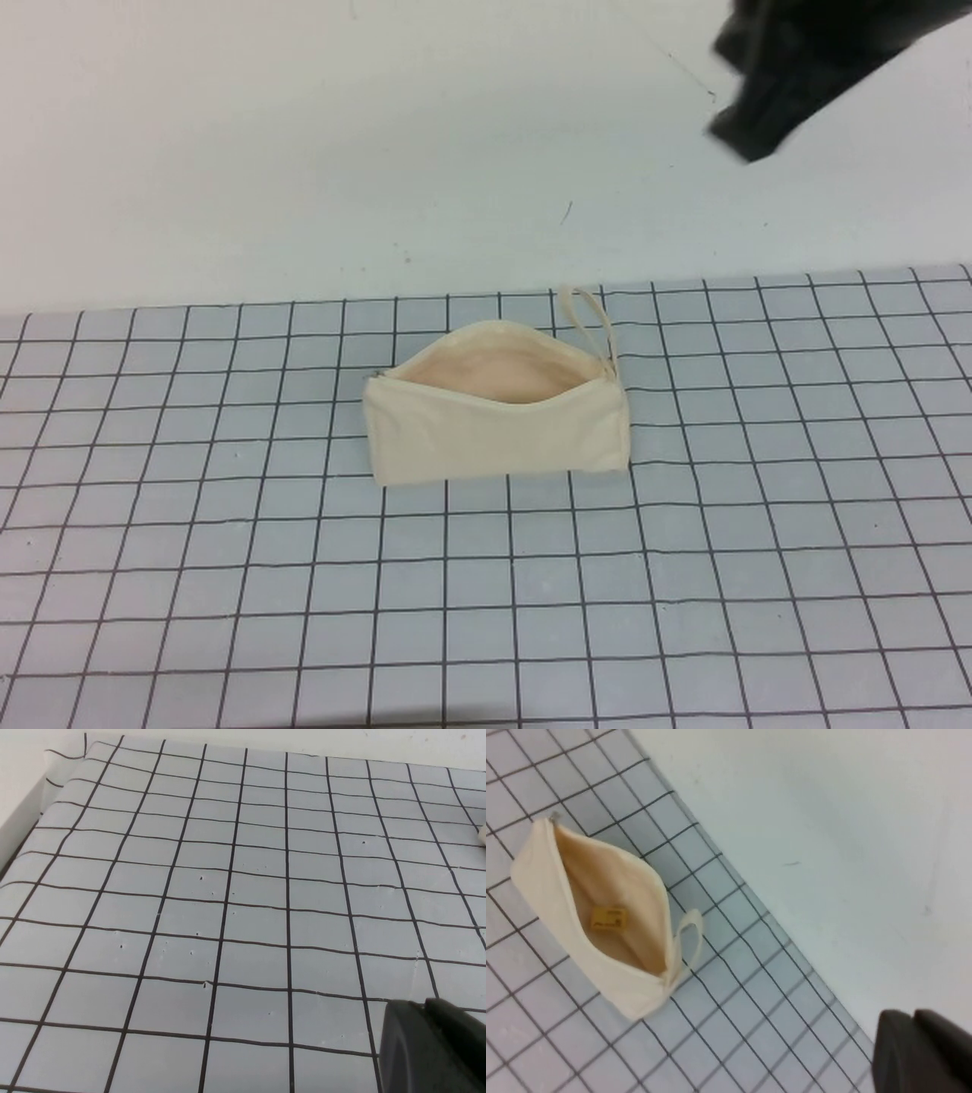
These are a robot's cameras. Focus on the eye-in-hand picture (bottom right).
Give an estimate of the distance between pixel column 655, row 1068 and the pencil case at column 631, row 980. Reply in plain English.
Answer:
The straight-line distance between pixel column 655, row 1068 and the pencil case at column 631, row 980 is 13.4 centimeters.
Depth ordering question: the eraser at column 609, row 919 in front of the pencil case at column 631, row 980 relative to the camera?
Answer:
No
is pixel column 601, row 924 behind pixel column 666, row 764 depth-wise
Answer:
No
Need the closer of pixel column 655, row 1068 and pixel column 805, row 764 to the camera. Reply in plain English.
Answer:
Out of pixel column 655, row 1068 and pixel column 805, row 764, closest to the camera is pixel column 805, row 764.
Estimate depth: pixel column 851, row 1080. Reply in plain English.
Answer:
The photo places pixel column 851, row 1080 at a depth of 58.0 centimeters.
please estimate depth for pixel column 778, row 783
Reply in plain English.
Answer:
The depth of pixel column 778, row 783 is 45.0 centimeters.
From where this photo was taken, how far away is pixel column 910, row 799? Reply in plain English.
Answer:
Looking through the camera, pixel column 910, row 799 is about 36.1 centimeters away.
